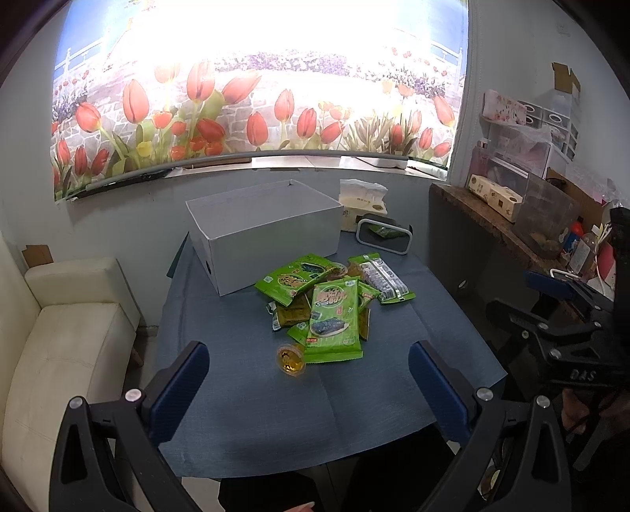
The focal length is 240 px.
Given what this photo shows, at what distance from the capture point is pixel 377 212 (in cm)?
59.4

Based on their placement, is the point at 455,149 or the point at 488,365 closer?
the point at 488,365

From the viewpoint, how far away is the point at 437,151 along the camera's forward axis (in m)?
0.77

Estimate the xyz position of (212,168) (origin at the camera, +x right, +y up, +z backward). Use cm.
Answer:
(-30.7, 32.3, -66.1)

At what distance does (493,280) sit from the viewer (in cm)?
117.8

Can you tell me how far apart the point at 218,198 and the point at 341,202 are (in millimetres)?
311

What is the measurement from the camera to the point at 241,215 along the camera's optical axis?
573 millimetres

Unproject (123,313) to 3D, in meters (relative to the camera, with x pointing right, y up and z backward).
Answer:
(-0.732, -0.160, -0.726)

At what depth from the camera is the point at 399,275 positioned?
1.669 feet

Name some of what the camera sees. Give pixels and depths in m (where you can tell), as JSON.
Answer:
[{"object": "wooden counter", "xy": [492, 221], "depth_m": 0.574}, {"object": "clear bin", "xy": [547, 217]}, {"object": "white sofa", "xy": [67, 347]}, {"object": "tissue pack", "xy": [360, 205], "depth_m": 0.607}, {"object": "open white box", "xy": [276, 256], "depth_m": 0.452}, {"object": "small amber jelly cup", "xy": [291, 358], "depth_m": 0.309}]

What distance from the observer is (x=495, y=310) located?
132mm

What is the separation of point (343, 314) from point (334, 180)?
543 millimetres

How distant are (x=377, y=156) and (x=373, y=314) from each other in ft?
1.88

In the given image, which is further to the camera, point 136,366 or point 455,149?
point 136,366

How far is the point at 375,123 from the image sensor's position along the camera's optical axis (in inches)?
25.81

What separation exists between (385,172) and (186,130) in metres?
0.65

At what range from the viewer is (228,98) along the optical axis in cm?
49.5

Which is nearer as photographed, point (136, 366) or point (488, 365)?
point (488, 365)
